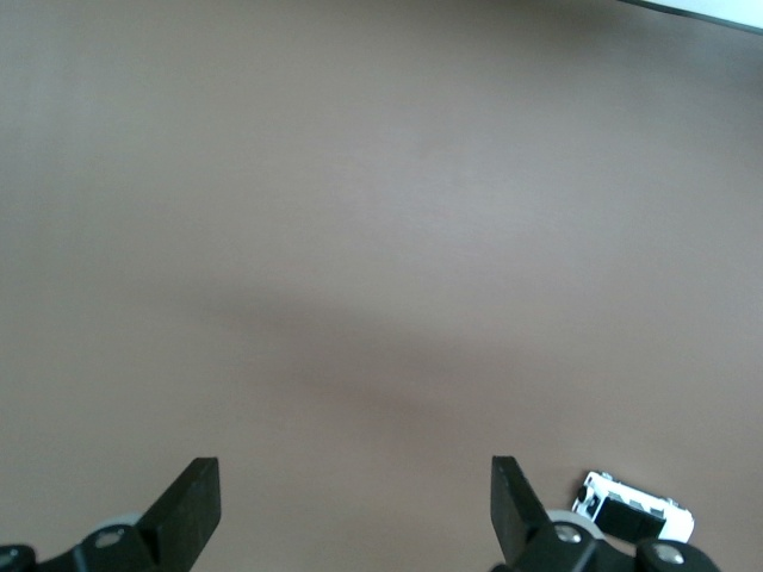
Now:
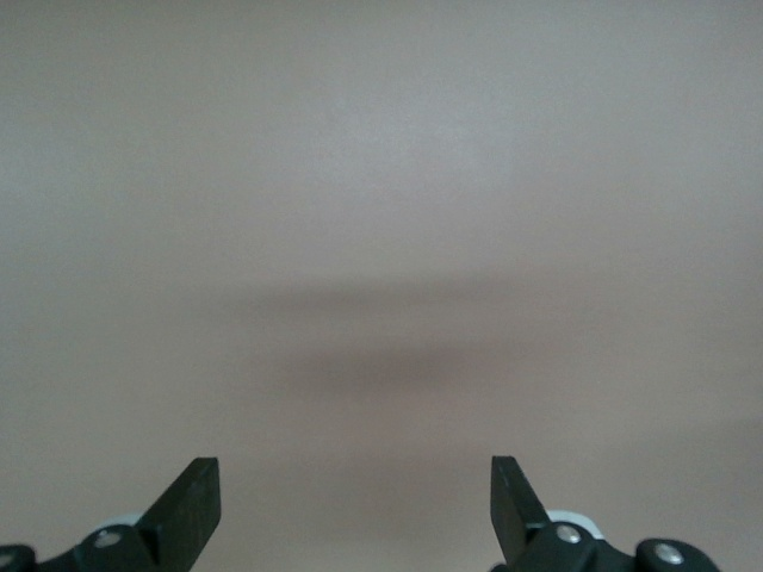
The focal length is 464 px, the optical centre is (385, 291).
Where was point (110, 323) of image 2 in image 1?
[191, 296]
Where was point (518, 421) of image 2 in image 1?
hidden
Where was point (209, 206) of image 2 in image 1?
[323, 223]
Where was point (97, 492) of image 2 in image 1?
[113, 450]
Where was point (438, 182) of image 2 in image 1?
[541, 273]
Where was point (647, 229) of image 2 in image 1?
[722, 381]
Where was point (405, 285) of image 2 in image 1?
[478, 356]
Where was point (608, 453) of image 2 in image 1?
out of view
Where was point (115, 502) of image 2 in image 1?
[126, 465]
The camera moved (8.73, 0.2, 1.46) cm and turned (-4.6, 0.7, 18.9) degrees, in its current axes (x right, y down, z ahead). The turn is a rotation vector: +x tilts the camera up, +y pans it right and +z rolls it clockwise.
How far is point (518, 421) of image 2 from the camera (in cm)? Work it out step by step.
In image 1: hidden, so can't triangulate
Depth by eye ≈ 53.9 cm
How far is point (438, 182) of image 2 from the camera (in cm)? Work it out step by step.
In image 1: (541, 273)
Lens distortion: small
With the camera's turn undone = (541, 273) rotated by (4.6, -0.7, -18.9) degrees = (516, 187)
Shift in x = 516 − 438 = 78 px
Pixels from centre = 516 − 385 = 131 px
Depth = (focal length × move right − pixels from centre × move ahead) / shift = (464 × 8.73 − 131 × 1.46) / 78 = (4050.72 − 191.26) / 78 = 3859.46 / 78 = 49.5 cm
